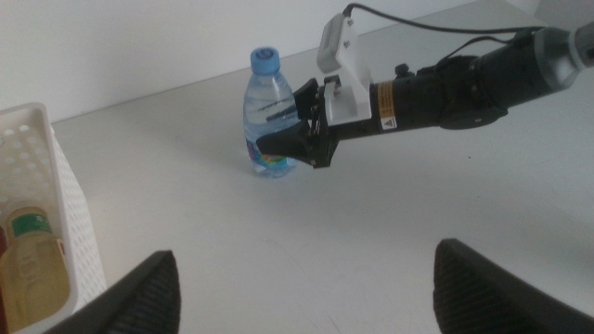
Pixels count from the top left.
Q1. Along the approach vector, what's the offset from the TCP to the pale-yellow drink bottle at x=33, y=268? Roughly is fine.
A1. 22 centimeters

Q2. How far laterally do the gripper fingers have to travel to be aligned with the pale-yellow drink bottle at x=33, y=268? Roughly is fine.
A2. left by 24 centimeters

